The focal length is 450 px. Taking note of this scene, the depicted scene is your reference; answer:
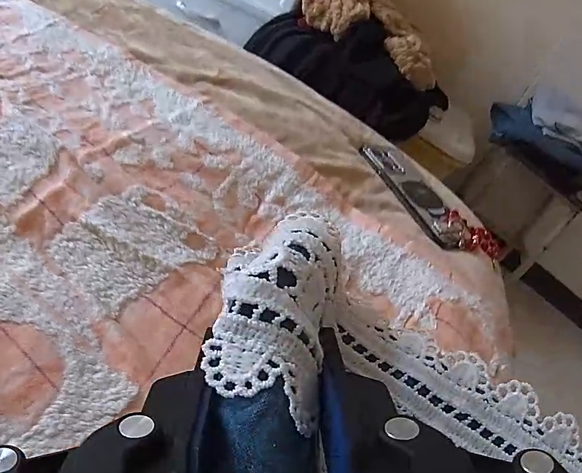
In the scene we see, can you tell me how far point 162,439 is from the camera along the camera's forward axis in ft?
0.240

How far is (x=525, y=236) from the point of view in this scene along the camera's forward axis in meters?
1.350

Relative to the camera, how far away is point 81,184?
0.889 feet

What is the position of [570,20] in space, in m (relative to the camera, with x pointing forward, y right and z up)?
(1.128, 0.920, 0.696)

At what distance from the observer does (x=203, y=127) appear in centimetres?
38.7

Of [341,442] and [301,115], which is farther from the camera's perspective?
[301,115]

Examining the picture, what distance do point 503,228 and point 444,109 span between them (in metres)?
0.439

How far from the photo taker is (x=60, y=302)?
215 millimetres

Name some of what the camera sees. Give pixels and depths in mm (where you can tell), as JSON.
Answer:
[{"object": "lace hem", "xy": [278, 310]}, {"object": "pants", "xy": [260, 471], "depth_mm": 83}]

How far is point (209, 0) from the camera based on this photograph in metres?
1.179

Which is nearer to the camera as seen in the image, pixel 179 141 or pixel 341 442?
pixel 341 442

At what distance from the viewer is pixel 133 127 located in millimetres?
343

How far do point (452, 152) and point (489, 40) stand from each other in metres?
0.509

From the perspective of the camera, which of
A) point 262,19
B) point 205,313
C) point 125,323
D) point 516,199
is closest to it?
point 125,323

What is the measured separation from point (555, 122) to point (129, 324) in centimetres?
125.8

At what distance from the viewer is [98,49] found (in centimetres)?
41.8

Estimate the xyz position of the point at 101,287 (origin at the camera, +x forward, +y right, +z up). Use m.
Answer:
(0.233, -0.105, -0.029)

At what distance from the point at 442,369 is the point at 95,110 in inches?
13.07
